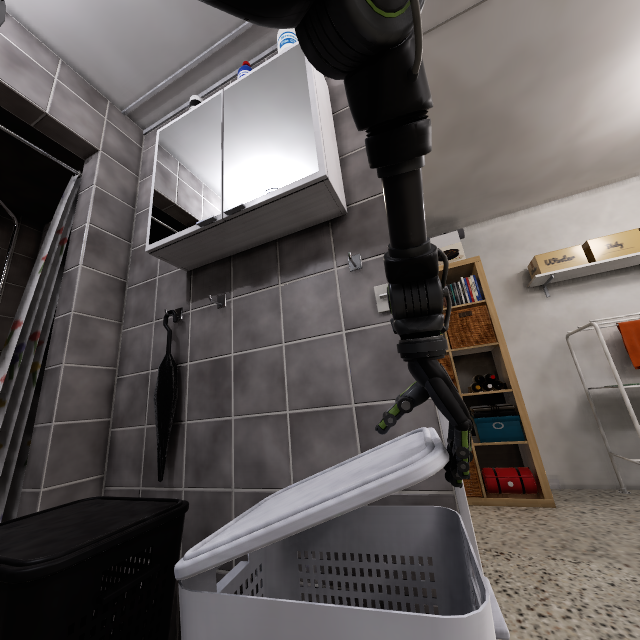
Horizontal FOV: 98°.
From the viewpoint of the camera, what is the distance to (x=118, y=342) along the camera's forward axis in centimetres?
121.5

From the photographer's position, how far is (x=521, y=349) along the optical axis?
2.404 meters

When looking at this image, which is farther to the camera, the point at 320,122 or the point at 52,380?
the point at 52,380

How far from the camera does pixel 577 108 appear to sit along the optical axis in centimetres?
171.8

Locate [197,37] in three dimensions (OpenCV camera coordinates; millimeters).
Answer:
(-538, -1241, 1219)

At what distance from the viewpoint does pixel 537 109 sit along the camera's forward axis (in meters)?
1.698

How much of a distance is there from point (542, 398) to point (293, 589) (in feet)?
8.267

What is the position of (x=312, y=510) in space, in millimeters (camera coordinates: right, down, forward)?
(-9, 230, 335)

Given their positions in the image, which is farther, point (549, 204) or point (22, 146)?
point (549, 204)

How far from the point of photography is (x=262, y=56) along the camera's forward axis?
1.284 metres

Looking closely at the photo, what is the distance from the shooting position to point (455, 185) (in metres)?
2.253

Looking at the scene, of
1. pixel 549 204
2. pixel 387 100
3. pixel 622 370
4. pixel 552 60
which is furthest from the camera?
pixel 549 204

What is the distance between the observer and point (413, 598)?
0.521 metres

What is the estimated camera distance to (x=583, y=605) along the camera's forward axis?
1.001 meters

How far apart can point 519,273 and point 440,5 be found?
2096mm

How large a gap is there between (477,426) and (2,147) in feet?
10.589

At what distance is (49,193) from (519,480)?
3.482 m

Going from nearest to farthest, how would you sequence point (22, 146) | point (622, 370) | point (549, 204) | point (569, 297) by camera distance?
point (22, 146) < point (622, 370) < point (569, 297) < point (549, 204)

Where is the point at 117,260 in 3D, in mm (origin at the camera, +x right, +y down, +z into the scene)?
(-938, -276, 1286)

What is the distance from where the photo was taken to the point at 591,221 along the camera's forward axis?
7.932 feet

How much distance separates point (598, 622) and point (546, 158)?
2613 mm

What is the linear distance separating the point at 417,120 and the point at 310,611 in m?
0.536

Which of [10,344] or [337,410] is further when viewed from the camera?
[10,344]
